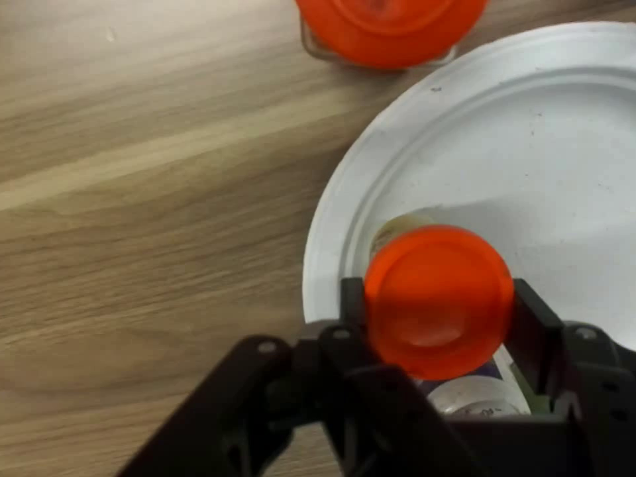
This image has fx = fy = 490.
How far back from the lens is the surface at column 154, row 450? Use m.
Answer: 0.087 m
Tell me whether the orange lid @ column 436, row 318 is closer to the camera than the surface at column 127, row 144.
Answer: yes
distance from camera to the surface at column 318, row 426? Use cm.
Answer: 27.5 cm
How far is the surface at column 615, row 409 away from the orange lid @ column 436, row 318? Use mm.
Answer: 73 mm
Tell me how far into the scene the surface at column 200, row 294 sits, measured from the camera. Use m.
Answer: 0.249 m
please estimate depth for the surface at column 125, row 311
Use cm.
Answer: 25.6 cm
